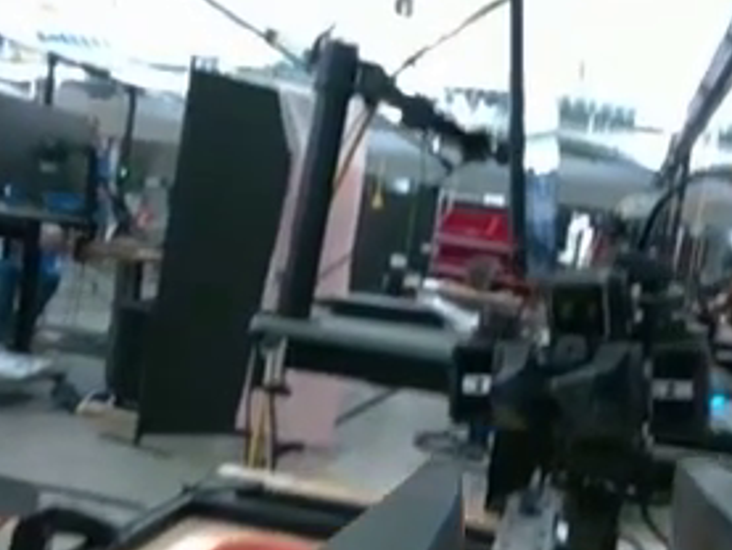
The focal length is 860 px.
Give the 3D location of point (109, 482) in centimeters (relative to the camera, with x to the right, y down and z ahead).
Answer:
(-100.9, 83.7, 354.6)

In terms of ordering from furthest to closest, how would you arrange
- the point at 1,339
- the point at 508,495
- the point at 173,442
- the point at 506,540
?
the point at 1,339
the point at 173,442
the point at 508,495
the point at 506,540

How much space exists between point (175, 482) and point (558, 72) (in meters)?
3.184

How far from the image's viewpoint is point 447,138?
140.1cm

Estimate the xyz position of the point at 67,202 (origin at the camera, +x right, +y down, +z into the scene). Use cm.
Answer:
(-146.6, -35.0, 458.2)

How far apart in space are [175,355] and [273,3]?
261.6 cm

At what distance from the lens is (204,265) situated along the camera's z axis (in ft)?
12.451

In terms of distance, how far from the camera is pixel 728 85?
4808mm

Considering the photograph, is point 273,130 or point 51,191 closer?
point 273,130

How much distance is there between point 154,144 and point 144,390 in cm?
230.5

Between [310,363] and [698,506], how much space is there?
3.616ft

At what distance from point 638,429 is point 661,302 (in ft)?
0.408

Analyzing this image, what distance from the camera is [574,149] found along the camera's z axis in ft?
17.110

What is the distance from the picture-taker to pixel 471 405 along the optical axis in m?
0.629

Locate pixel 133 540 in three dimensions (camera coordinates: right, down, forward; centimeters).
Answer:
(-18.3, 21.3, 70.1)

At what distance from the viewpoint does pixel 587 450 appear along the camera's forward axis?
721 millimetres

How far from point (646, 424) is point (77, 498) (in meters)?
3.130

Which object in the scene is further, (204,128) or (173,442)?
(173,442)

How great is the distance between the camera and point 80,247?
16.017 feet

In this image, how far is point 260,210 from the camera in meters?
3.868

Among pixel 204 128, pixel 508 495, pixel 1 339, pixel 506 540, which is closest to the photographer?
pixel 506 540

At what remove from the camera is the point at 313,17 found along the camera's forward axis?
5436mm

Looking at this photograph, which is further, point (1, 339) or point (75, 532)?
point (1, 339)
